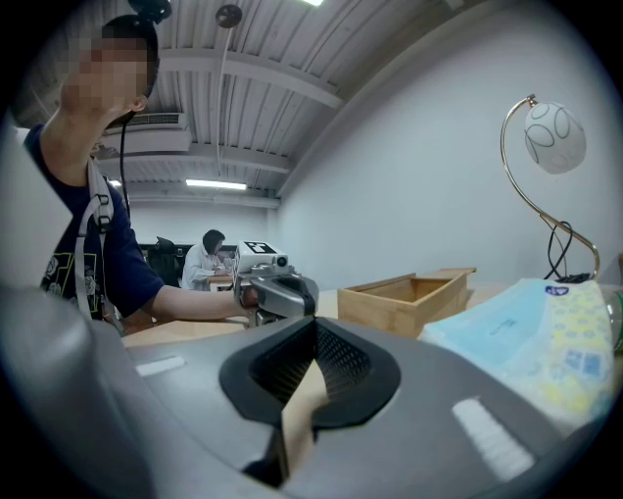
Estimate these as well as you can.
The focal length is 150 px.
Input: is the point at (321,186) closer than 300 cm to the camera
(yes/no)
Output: Yes
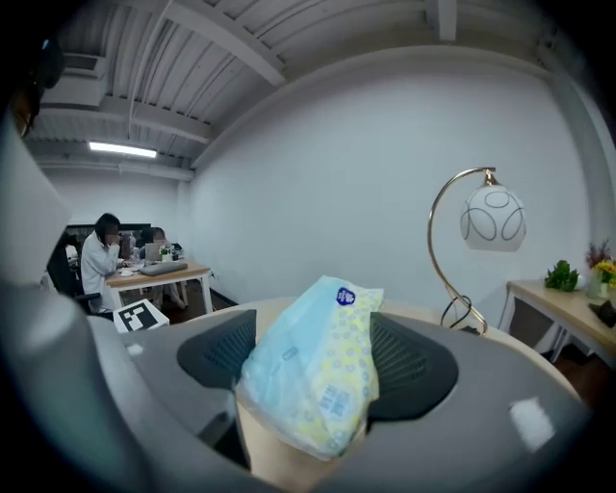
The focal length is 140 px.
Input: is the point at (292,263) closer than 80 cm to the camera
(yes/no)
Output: No
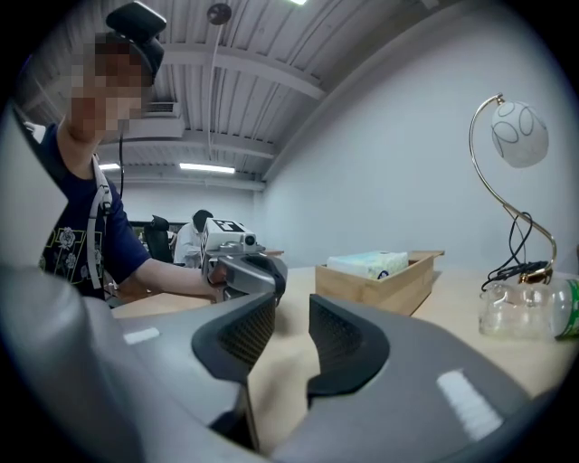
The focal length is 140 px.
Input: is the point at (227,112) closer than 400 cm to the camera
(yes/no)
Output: Yes
